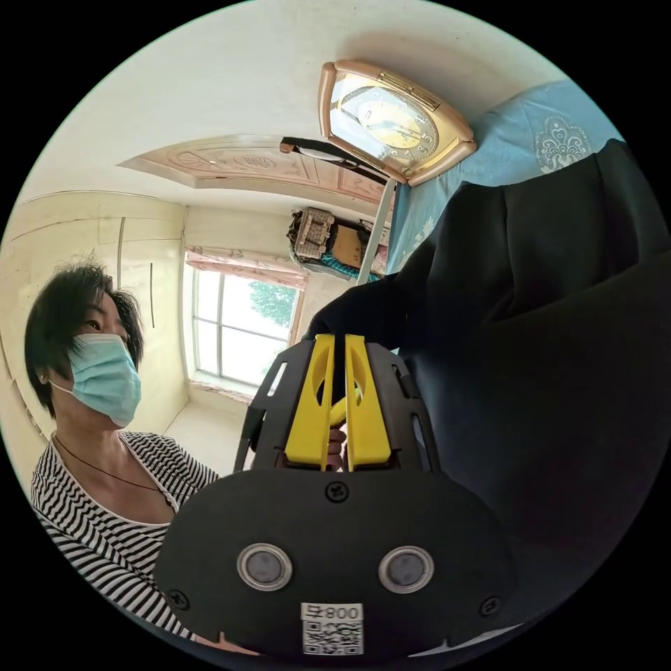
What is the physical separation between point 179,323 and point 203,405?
2.048m

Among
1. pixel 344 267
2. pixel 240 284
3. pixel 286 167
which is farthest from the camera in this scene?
pixel 240 284

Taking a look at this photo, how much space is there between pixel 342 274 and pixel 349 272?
4.78 inches

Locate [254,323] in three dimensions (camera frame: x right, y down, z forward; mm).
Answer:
(-1634, -304, 3578)

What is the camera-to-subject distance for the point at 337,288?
120.82 inches

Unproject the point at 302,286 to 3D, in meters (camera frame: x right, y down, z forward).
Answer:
(-0.579, -0.834, 2.961)

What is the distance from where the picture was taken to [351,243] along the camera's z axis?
217.4 cm

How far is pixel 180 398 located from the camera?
3528 millimetres

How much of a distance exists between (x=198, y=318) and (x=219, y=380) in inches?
59.38

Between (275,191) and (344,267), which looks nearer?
(275,191)

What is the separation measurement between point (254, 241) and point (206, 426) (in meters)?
3.909

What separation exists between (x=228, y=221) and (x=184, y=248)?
39.97 inches

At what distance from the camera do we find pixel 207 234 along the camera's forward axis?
2.585 meters

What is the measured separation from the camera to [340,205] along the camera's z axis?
1629mm

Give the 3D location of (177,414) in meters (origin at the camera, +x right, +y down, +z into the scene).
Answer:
(-3.742, 1.721, 3.439)

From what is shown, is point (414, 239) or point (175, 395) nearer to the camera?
point (414, 239)

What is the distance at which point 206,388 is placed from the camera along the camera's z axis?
12.214ft

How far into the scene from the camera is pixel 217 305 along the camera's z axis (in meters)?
3.411

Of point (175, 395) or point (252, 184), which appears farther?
point (175, 395)

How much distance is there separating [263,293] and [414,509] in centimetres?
361.7

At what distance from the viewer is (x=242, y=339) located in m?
3.734

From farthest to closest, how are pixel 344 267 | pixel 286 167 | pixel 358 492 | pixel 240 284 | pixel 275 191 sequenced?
pixel 240 284 → pixel 344 267 → pixel 275 191 → pixel 286 167 → pixel 358 492

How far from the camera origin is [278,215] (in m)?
2.554
